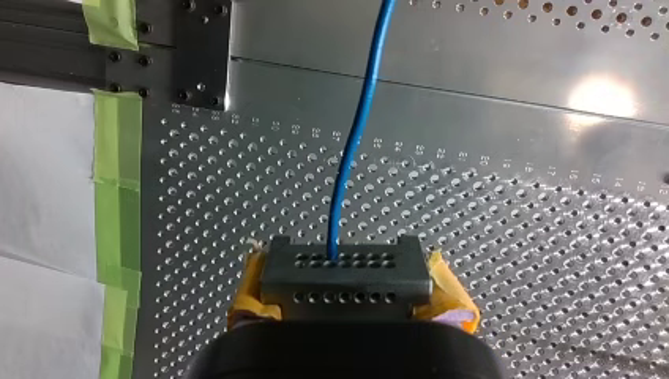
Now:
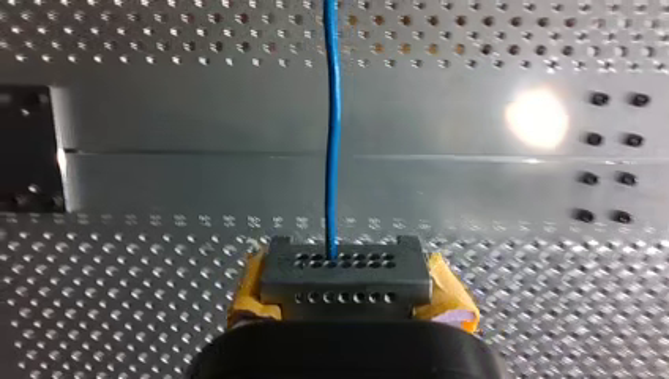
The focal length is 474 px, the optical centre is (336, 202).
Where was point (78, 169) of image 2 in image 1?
[237, 75]
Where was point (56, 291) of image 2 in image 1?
[200, 176]
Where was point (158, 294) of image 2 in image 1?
[284, 193]
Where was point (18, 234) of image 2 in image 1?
[179, 124]
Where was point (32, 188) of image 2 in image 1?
[199, 86]
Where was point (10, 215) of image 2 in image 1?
[174, 106]
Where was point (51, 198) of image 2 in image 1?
[214, 97]
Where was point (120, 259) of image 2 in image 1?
[259, 158]
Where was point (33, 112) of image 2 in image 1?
[212, 21]
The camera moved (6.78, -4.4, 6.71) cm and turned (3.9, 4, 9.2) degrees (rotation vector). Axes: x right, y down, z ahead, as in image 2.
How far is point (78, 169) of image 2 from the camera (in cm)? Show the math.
In image 1: (237, 75)
Lens distortion: small
Corrected for the turn = (237, 75) rotated by (-3.9, -4, -9.2) degrees = (187, 127)
Parallax in x = 187 − 78 = 109 px
Pixels from centre = 187 − 336 = -149 px
Depth = (focal length × move right − pixels from centre × move ahead) / parallax = (474 × 6.78 − (-149) × 6.71) / 109 = (3213.72 − (-999.79)) / 109 = 4213.51 / 109 = 38.7 cm
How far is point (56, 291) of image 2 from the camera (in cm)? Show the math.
In image 1: (200, 176)
Lens distortion: small
Corrected for the turn = (200, 176) rotated by (-3.9, -4, -9.2) degrees = (164, 233)
Parallax in x = 164 − 56 = 108 px
Pixels from centre = 164 − 336 = -172 px
Depth = (focal length × move right − pixels from centre × move ahead) / parallax = (474 × 6.78 − (-172) × 6.71) / 108 = (3213.72 − (-1154.12)) / 108 = 4367.84 / 108 = 40.4 cm
